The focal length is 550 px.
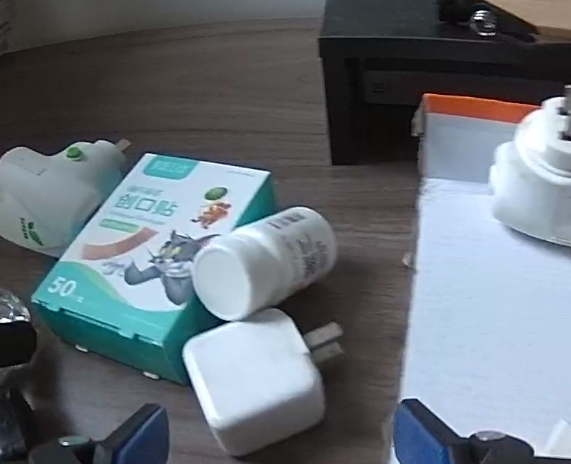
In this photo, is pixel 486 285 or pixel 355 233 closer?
pixel 486 285

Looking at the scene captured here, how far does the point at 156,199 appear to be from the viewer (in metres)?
0.24

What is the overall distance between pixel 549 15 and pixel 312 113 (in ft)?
0.53

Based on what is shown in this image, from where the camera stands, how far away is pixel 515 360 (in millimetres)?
197

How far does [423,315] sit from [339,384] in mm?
46

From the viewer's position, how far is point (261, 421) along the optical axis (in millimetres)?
174

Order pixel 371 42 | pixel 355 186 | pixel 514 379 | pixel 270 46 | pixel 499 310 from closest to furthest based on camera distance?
pixel 514 379, pixel 499 310, pixel 371 42, pixel 355 186, pixel 270 46

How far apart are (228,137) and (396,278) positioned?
0.14 m

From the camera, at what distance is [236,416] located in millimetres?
171

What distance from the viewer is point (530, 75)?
0.23m

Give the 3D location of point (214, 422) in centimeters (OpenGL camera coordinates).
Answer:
(-2.3, -6.1, -17.1)

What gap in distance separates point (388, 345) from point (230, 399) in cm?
7.1

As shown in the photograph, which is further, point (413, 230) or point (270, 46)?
point (270, 46)

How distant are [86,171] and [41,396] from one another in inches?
4.23

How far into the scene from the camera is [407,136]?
1.007ft

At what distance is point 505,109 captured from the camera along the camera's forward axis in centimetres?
23.6

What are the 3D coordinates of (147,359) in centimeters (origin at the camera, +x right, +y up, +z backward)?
(-5.3, -4.8, -20.2)

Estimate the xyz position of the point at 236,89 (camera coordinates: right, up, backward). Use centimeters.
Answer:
(-3.3, 9.7, -36.6)

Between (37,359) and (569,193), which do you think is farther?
(37,359)

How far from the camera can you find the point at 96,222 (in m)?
0.24

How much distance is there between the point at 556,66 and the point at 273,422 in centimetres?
19.8

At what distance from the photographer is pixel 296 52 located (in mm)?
396

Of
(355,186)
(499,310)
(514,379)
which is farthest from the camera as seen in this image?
(355,186)
